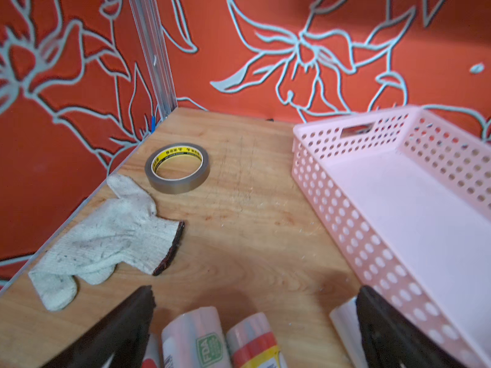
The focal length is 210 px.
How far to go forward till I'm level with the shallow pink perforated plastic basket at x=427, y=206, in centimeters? The shallow pink perforated plastic basket at x=427, y=206: 20.0 cm.
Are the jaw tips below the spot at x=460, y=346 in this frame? No.
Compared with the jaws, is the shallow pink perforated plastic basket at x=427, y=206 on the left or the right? The shallow pink perforated plastic basket at x=427, y=206? right.
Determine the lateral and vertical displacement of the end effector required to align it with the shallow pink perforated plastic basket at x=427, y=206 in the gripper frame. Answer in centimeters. Aligning the claw with the shallow pink perforated plastic basket at x=427, y=206 in gripper coordinates takes 27.0 cm to the right and 8.9 cm down.
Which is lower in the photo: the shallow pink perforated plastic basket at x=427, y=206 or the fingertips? The fingertips are lower in the photo.
